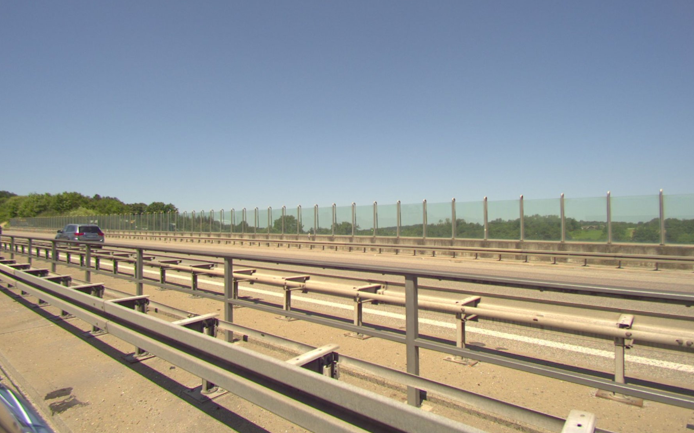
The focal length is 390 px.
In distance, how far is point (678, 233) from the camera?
1805cm

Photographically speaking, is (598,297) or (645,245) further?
(645,245)

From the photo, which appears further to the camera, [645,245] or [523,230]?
[523,230]

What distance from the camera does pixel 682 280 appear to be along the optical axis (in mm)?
14801

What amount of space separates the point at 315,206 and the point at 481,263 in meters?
14.8

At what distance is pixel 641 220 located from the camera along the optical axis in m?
18.8

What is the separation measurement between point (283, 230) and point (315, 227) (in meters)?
4.00

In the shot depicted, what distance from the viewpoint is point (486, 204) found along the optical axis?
76.4 feet

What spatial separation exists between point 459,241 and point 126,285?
1955 centimetres

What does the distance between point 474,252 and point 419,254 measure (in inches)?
169

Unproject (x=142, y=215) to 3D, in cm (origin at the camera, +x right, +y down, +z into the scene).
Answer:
(-2867, -15, 5385)

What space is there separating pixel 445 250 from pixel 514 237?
3788 millimetres

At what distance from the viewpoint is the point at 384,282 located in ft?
37.5

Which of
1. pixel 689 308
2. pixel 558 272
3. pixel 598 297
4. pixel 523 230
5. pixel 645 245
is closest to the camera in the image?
pixel 689 308

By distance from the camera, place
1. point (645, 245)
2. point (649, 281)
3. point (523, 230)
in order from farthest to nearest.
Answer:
point (523, 230) > point (645, 245) > point (649, 281)

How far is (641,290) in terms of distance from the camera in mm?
11238

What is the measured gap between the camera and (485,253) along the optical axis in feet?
72.2

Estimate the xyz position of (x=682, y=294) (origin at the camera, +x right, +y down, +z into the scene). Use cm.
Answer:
(872, 198, 1056)

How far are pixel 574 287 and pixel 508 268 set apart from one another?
7.17 meters

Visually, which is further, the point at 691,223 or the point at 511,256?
the point at 511,256

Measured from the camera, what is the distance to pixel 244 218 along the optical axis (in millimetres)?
38505

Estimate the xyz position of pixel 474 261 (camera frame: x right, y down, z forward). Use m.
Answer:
(7.09, 2.42, 22.14)

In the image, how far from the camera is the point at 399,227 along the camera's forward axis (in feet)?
88.6
